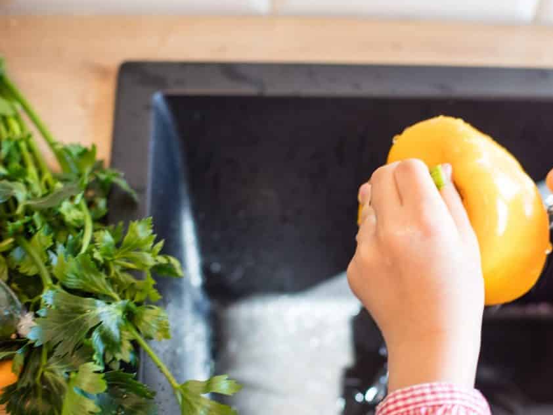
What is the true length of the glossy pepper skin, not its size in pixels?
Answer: 11.5 centimeters
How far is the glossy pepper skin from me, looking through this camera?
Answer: 65.4 centimeters
